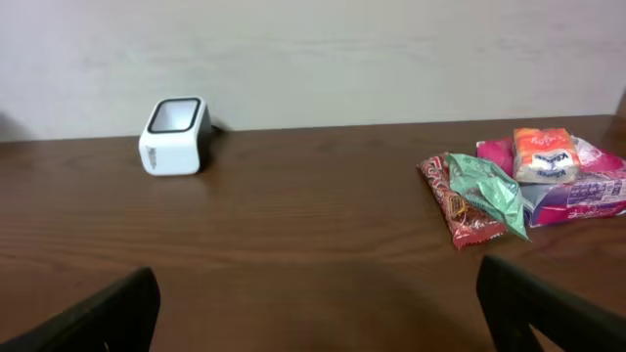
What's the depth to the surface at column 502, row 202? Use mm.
about 326 millimeters
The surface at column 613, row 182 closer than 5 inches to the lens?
no
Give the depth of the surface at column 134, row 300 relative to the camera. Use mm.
about 84 millimeters
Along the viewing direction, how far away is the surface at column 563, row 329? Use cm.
about 6.4 centimeters
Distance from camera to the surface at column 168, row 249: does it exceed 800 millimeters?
no
